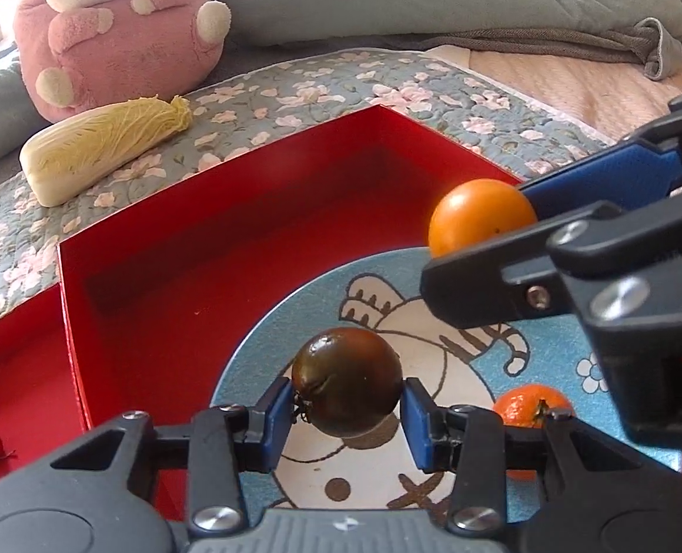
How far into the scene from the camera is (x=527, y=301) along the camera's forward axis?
0.075 meters

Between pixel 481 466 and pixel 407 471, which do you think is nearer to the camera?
pixel 481 466

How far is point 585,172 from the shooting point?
10.0cm

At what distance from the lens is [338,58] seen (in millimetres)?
578

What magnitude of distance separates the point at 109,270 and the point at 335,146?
16.6cm

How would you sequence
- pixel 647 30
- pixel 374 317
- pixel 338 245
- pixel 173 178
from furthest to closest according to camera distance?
pixel 647 30 → pixel 173 178 → pixel 338 245 → pixel 374 317

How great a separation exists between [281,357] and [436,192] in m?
0.152

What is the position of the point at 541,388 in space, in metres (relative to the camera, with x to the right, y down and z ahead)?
(0.080, 0.045, 0.158)

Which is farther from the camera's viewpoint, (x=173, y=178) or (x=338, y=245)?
(x=173, y=178)

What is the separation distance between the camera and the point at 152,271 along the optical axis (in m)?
0.258

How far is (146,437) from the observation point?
0.286 feet

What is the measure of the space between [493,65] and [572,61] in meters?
0.145

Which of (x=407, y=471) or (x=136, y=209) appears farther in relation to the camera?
(x=136, y=209)

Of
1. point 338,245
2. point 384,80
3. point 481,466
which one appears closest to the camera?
point 481,466

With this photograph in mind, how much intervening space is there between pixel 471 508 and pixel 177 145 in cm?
44.7

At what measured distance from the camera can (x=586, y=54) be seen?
54.0 centimetres

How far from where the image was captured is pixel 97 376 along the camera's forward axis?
175mm

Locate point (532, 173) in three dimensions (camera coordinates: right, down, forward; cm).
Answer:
(14.9, -8.1, 31.3)

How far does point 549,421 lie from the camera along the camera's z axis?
91 millimetres

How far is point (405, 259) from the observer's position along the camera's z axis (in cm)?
22.5

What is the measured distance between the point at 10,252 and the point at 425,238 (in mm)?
391

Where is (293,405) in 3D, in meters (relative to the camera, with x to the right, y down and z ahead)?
(-0.016, 0.042, 0.139)

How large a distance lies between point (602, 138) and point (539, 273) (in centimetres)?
37.7
